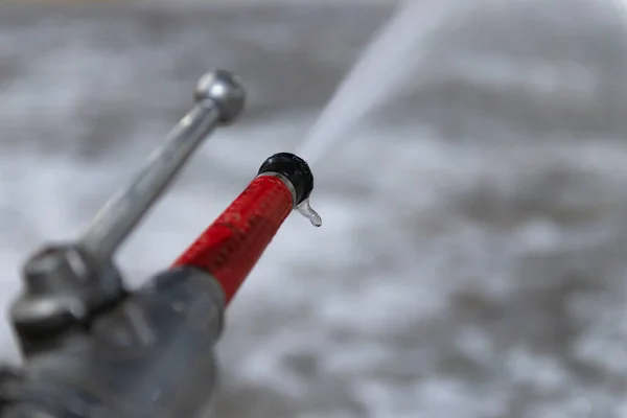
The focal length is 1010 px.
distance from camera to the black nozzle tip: 0.480 m.
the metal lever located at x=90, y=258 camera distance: 0.369 m.
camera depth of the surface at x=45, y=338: 0.361 m.
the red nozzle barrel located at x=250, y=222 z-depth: 0.441 m.
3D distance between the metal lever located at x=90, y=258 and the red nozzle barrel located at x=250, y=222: 0.091 m.
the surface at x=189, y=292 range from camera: 0.397 m.
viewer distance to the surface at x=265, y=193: 0.459 m.
